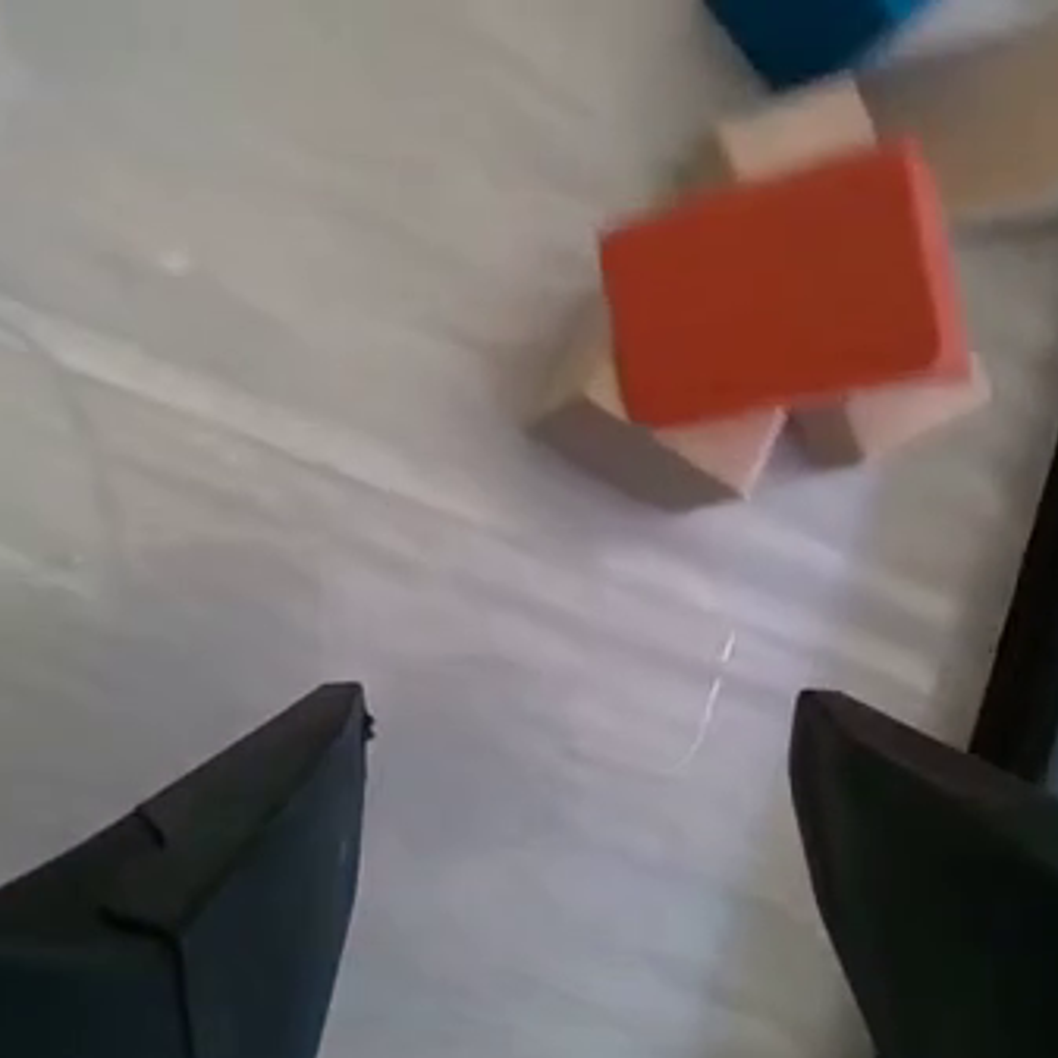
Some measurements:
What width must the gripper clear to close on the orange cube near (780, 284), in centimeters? About 3.1 cm
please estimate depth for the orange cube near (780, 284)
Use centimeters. About 14.2 cm
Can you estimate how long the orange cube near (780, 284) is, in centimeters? About 4.6 cm
